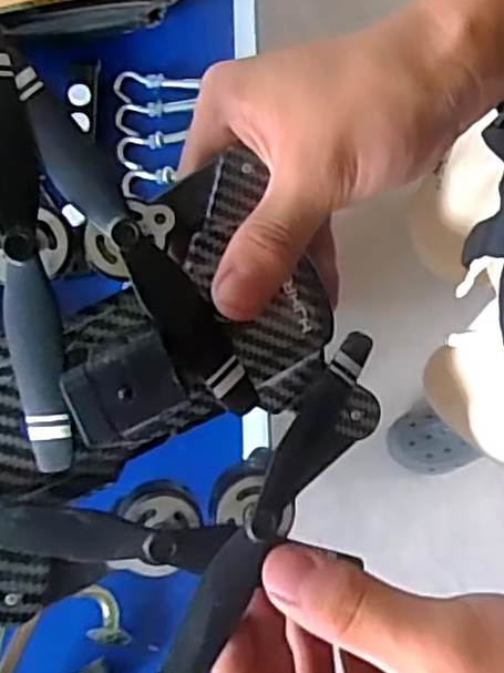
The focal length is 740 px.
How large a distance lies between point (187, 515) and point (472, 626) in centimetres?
10.1

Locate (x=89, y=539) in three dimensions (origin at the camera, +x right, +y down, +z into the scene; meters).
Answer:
(-0.050, 0.062, 0.258)

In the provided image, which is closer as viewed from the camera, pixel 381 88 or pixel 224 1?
pixel 381 88

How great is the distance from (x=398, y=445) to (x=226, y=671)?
3.572 ft

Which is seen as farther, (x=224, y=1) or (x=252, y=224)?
(x=224, y=1)

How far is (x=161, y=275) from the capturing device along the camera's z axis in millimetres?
252

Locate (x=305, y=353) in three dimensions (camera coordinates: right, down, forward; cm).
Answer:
(2.0, 0.4, 26.7)

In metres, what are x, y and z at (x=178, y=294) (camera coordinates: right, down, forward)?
(-0.024, -0.016, 0.254)

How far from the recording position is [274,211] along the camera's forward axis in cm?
24.6

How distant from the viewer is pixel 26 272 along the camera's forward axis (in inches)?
9.62

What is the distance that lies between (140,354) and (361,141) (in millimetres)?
101

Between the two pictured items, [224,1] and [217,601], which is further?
[224,1]

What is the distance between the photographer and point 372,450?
1323 millimetres

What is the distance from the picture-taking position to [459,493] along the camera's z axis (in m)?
1.326

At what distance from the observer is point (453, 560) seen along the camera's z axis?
4.340 feet

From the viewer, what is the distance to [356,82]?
0.797ft

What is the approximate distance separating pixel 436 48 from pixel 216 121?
0.277 feet

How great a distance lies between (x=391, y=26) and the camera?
0.251m

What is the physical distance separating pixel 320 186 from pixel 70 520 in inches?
5.23

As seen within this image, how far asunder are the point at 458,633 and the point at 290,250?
0.124 m

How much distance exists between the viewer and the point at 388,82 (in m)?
0.242
